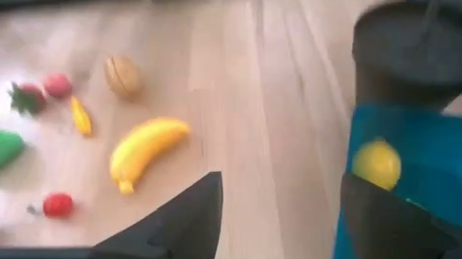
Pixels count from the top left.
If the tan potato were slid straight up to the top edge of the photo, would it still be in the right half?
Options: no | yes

no

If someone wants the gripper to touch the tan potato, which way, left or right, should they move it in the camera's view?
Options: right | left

left

